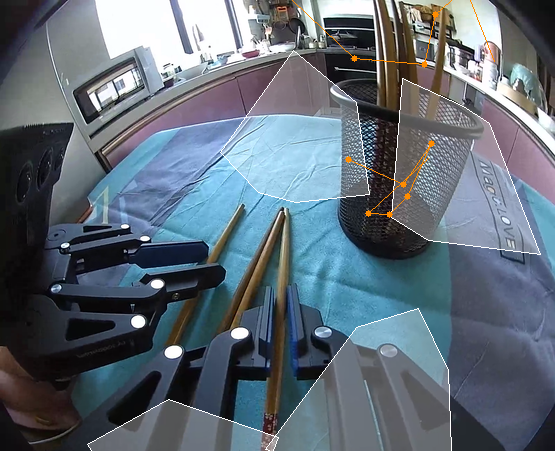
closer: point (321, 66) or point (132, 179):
Point (132, 179).
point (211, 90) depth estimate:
71 centimetres.
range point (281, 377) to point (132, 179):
35 centimetres.
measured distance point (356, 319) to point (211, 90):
97 centimetres.
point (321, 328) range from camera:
8 centimetres.
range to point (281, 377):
10 centimetres.
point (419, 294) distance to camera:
11 centimetres.
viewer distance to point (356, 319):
11 centimetres.
